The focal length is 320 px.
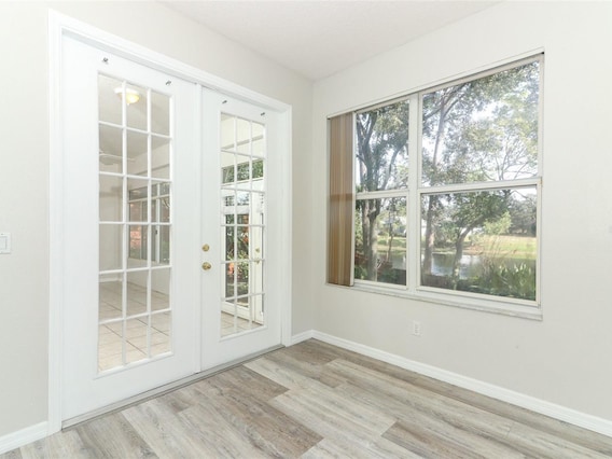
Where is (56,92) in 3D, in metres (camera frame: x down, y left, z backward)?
(-0.82, 1.50, -1.90)

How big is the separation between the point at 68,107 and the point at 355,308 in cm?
283

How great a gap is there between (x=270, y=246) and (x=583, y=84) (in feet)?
8.77

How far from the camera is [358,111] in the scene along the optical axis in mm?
3291

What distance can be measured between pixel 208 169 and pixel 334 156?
1.38m

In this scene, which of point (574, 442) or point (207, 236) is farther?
point (207, 236)

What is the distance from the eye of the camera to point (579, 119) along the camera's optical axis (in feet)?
6.76

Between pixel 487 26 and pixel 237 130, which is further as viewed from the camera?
pixel 237 130

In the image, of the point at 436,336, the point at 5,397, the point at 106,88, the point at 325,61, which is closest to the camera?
the point at 5,397

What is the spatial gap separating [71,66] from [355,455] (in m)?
2.86

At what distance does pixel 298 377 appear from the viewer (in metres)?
2.63

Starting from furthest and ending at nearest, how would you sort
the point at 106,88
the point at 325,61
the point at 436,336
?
the point at 325,61 > the point at 436,336 > the point at 106,88

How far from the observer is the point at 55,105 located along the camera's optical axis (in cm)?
190

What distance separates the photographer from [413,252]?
114 inches

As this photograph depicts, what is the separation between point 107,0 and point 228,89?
99 centimetres

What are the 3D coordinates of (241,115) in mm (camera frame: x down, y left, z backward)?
(-1061, 600, -2968)

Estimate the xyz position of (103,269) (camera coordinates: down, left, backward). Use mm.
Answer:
(272, 1360, -2130)

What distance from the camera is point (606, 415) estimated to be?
6.45 ft

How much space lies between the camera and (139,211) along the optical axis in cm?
232

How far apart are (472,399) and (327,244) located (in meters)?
1.88

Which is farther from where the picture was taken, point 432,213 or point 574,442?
point 432,213

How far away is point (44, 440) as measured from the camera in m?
1.82

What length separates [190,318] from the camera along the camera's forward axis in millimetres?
2588
